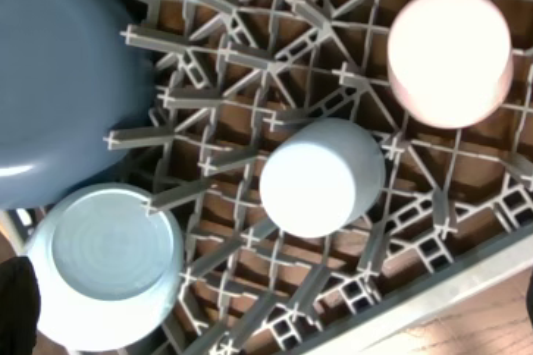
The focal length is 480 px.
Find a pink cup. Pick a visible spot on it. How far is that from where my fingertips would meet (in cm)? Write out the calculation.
Where the fingertips would meet: at (285, 295), depth ≈ 9.5 cm
Pink cup: at (448, 34), depth ≈ 23.1 cm
Ahead = object depth - fingertip depth = 23.1 - 9.5 = 13.6 cm
Right of the fingertips ≈ 7.9 cm
Down from the fingertips ≈ -7.7 cm
Total distance = √(ahead² + right² + down²) = √(13.6² + 7.9² + (-7.7)²) = 17.5 cm
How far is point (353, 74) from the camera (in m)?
0.302
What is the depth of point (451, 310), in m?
0.352
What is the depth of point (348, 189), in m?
0.265
